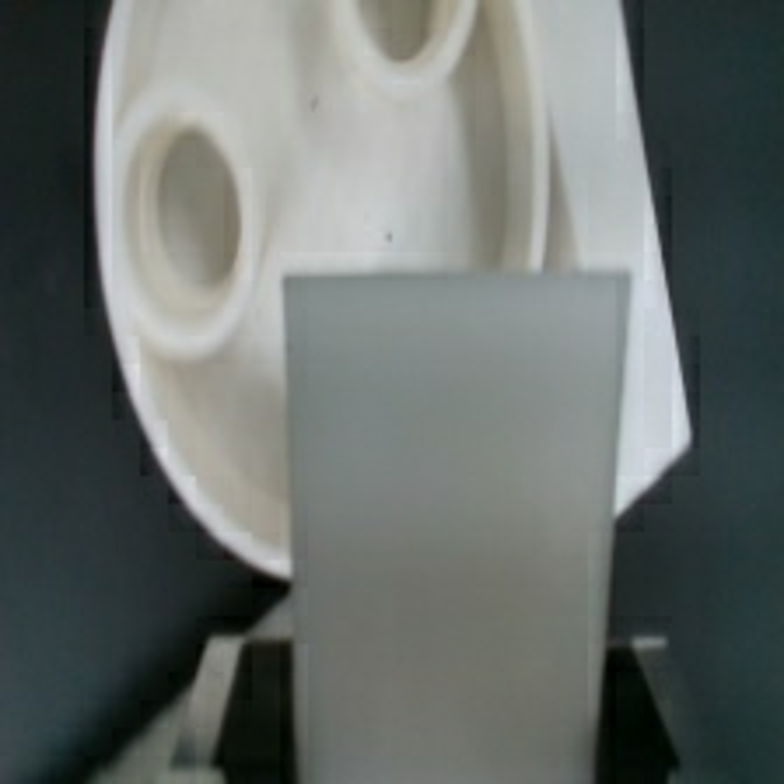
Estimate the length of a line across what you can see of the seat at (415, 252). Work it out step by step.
Real size ≈ 13.1 cm
Opposite edges: (105, 304), (651, 214)
Apparent size = √((651 - 105)² + (304 - 214)²) = 553 px
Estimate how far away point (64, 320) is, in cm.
14.8
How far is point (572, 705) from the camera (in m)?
0.072
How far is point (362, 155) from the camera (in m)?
0.148
